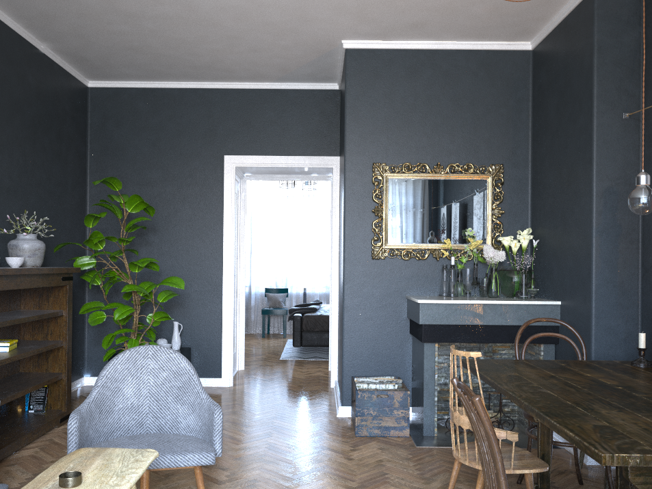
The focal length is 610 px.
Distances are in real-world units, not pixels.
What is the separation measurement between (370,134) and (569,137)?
150 cm

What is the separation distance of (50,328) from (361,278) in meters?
2.42

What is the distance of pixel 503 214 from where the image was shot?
4.89 meters

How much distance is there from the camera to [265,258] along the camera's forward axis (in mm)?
10499

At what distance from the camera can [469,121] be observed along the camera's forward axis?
16.1ft

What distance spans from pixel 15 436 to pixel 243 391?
2241mm

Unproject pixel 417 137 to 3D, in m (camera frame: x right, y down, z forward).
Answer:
(0.73, -0.85, 4.90)

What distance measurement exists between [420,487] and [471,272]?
1846 mm

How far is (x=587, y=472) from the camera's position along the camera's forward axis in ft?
11.7

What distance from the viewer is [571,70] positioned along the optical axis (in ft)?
13.6

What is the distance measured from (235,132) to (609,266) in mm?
3695

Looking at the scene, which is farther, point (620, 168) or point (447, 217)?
point (447, 217)

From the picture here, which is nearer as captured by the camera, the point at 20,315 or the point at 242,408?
the point at 20,315

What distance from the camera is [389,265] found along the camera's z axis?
4.87m

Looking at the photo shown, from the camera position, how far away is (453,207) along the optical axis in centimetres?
486

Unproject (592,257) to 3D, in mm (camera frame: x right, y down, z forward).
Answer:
(1653, 81, 3783)

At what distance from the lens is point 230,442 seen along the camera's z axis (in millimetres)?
4069

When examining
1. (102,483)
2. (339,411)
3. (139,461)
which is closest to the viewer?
(102,483)

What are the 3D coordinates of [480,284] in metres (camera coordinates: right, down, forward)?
(1.18, 0.31, 4.66)

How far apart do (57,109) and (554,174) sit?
4.16 meters

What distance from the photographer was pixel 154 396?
9.37ft

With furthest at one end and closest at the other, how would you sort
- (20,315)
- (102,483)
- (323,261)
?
(323,261) → (20,315) → (102,483)

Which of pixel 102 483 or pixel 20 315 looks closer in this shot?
pixel 102 483
